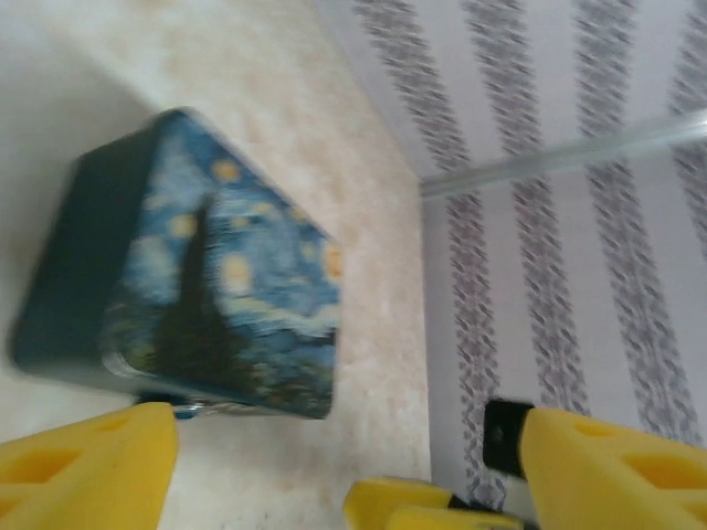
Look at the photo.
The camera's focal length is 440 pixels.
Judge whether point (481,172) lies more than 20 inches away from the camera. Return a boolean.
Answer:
True
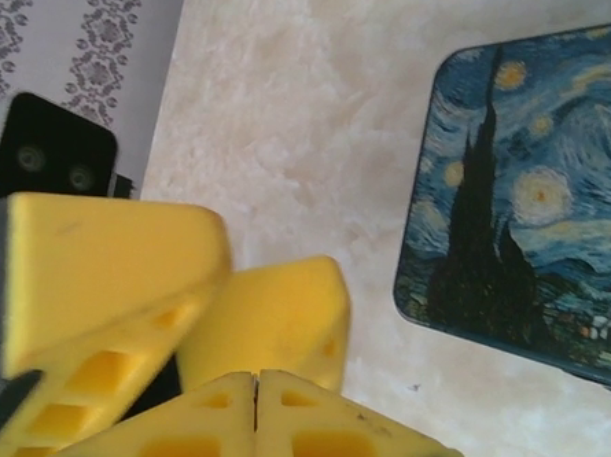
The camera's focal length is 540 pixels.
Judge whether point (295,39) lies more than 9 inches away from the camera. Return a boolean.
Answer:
True
